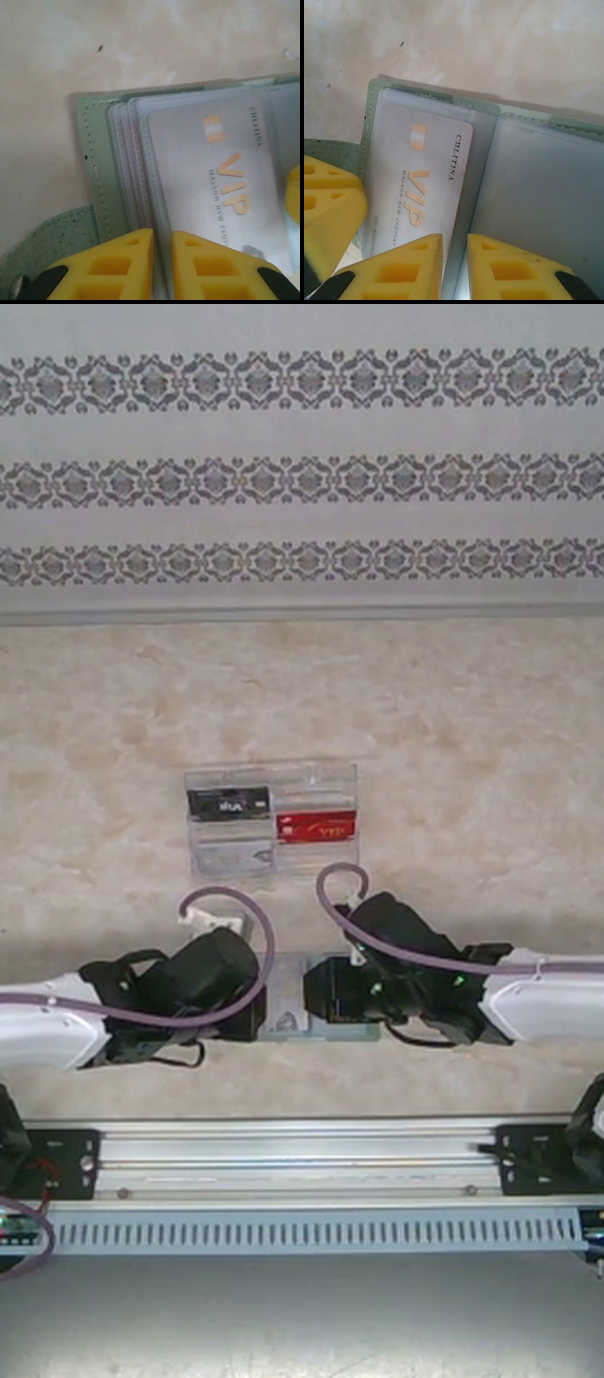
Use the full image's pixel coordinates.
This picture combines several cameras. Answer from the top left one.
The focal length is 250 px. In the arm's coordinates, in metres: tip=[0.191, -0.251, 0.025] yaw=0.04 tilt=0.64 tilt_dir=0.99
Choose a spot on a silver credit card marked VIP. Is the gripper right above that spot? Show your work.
Silver credit card marked VIP: at (215, 181)
Where the gripper would land: (159, 239)
Gap right in the picture ≈ 0.026 m
Gap up in the picture ≈ 0.022 m
Picture right, in the arm's axes = (cos(yaw), sin(yaw)) = (cos(0.04), sin(0.04)) = (0.999, 0.040)
Picture up, in the arm's axes = (-sin(yaw), cos(yaw)) = (-0.040, 0.999)
Move = gap right × picture right + gap up × picture up = 0.026 × (0.999, 0.040) + 0.022 × (-0.040, 0.999) = (0.025, 0.023) m
Goal = tip + move = (0.191, -0.251) + (0.025, 0.023) = (0.216, -0.228) m
Length of the move = √(0.025² + 0.023²) = 0.034 m
Lined up (within 0.02 m)? 0.034 ≥ 0.02, so no
